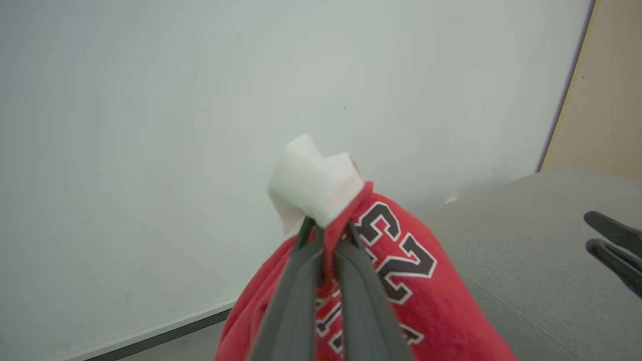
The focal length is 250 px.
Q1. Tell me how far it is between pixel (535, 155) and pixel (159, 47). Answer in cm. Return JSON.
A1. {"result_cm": 179.6}

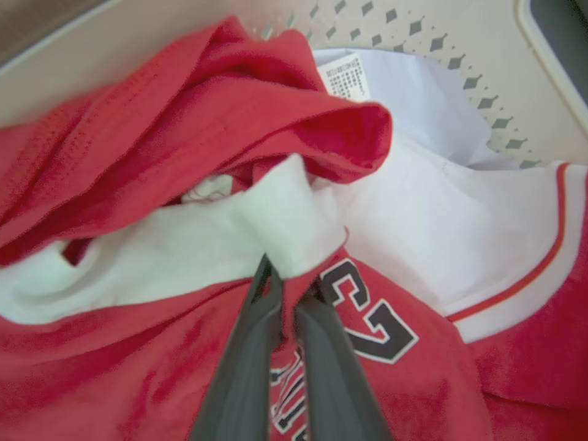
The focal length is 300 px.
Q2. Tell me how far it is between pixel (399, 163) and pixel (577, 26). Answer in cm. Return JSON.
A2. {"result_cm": 29.8}

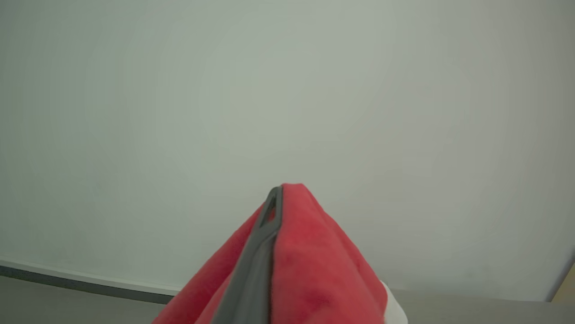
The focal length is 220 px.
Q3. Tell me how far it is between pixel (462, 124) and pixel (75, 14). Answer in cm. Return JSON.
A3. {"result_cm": 108.3}

